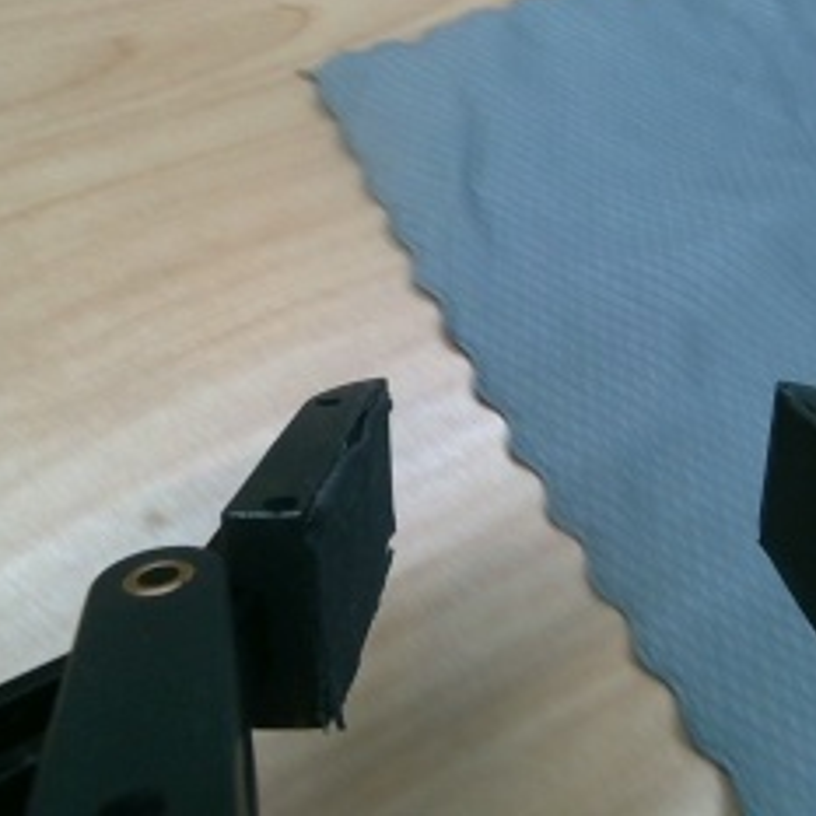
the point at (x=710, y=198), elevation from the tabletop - 0.0 centimetres.
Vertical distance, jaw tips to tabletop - 2.4 centimetres.
